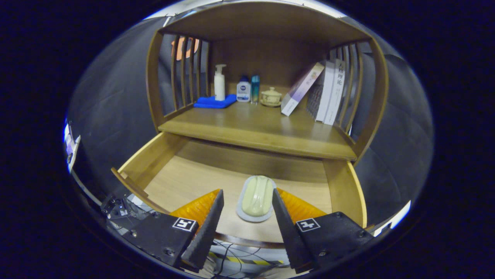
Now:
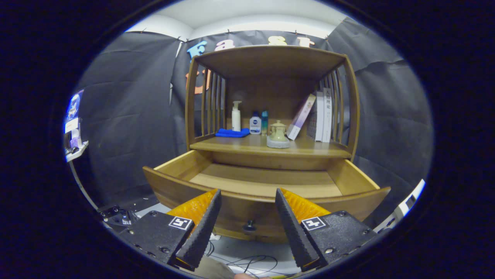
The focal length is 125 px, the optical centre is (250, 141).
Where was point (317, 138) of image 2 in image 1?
[318, 117]
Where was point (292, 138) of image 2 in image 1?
[286, 114]
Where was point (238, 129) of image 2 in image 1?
[221, 97]
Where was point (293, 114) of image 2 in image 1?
[292, 82]
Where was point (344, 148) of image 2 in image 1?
[349, 144]
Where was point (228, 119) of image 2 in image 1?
[211, 85]
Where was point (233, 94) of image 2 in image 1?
[218, 57]
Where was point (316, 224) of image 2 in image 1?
on the gripper
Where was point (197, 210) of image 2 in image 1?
on the gripper
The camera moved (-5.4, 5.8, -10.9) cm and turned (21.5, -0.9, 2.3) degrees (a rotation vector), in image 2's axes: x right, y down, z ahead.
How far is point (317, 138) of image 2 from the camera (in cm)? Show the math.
Same point in image 1: (318, 117)
Lens distortion: too large to triangulate
Estimated depth: about 48.0 cm
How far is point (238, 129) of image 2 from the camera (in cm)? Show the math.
Same point in image 1: (221, 97)
Lens distortion: too large to triangulate
Estimated depth: about 62.9 cm
